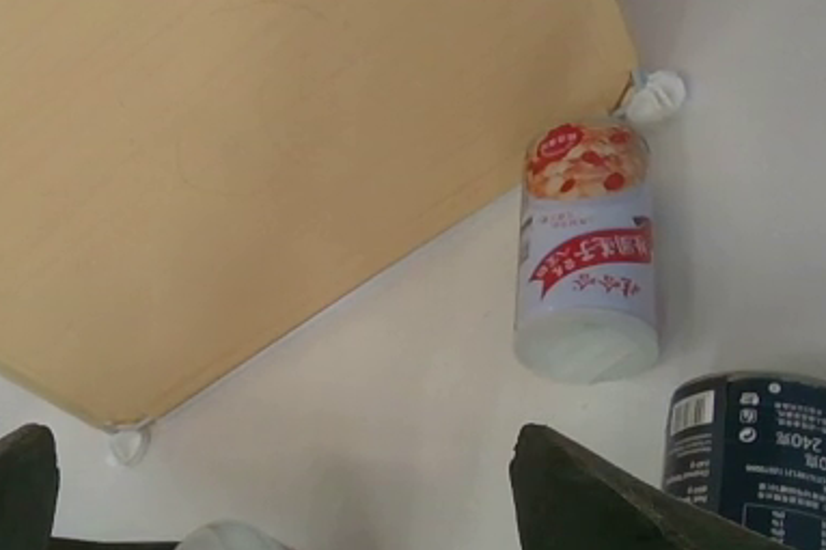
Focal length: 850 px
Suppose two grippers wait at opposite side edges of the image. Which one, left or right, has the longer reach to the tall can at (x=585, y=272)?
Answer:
left
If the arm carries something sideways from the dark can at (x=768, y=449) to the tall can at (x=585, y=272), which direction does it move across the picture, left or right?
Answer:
left
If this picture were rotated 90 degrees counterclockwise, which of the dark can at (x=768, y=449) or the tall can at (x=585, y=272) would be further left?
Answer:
the tall can
